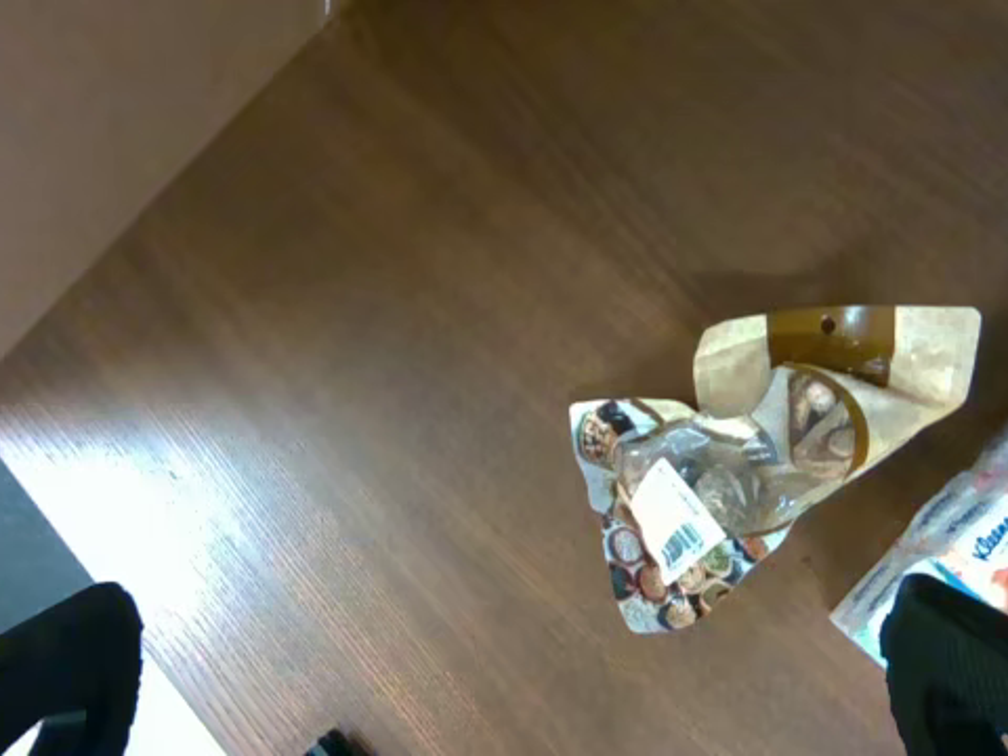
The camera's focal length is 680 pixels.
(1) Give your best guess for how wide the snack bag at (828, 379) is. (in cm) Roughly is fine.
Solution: Just about 11 cm.
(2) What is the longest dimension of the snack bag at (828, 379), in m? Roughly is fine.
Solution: It's about 0.20 m long.
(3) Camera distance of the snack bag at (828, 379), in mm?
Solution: About 349 mm from the camera.
